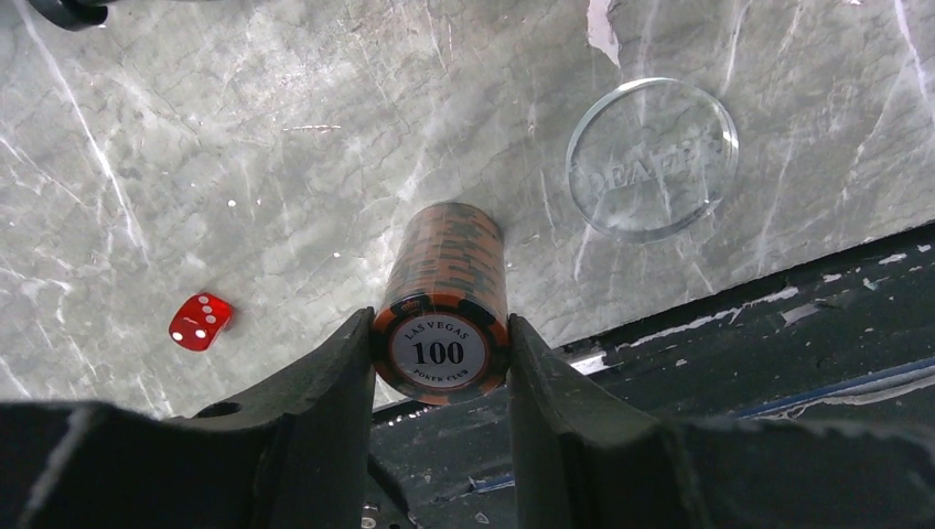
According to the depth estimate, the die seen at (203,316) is twenty centimetres from the camera.
